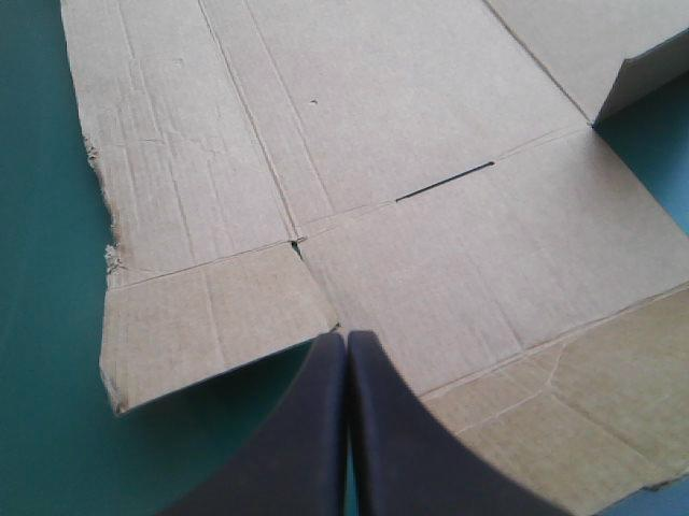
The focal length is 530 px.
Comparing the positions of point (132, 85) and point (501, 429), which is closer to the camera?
point (501, 429)

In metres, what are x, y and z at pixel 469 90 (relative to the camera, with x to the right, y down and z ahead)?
(0.078, -0.085, 0.321)

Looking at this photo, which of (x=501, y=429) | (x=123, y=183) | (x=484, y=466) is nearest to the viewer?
(x=484, y=466)

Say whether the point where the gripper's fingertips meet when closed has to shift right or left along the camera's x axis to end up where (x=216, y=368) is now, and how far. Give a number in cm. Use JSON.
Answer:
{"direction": "left", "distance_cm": 5.2}

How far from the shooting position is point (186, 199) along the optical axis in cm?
30.4

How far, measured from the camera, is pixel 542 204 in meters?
0.276

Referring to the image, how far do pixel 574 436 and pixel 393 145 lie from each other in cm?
17.3

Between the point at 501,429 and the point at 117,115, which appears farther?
the point at 117,115

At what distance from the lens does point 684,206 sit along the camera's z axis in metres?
0.266

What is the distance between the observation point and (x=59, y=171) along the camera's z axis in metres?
0.325

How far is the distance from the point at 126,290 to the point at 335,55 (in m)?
0.196

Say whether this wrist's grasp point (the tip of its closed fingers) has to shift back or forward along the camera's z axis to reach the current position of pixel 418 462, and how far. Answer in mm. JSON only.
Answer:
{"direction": "back", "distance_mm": 51}

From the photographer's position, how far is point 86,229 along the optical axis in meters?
0.301

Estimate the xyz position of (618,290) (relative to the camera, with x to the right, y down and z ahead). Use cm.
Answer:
(12.8, 2.8, 24.8)

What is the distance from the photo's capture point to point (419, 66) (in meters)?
0.336

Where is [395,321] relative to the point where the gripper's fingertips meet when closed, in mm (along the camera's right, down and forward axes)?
(25, 12, 134)

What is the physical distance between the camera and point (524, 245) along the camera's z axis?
0.266 metres

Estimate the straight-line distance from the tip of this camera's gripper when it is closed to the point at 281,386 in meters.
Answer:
0.134

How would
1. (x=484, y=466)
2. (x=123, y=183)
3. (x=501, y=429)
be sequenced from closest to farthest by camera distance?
(x=484, y=466)
(x=501, y=429)
(x=123, y=183)

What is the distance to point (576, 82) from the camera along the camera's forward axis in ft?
1.029

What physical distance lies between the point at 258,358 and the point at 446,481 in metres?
0.162

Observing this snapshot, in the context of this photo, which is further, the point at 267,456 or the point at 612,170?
the point at 612,170

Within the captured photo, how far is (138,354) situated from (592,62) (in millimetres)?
295

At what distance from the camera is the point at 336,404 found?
0.283 feet

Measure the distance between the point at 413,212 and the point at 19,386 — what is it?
0.213m

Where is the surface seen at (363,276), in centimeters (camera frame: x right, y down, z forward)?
(1.2, 2.3, 26.8)

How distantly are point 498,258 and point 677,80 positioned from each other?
158 millimetres
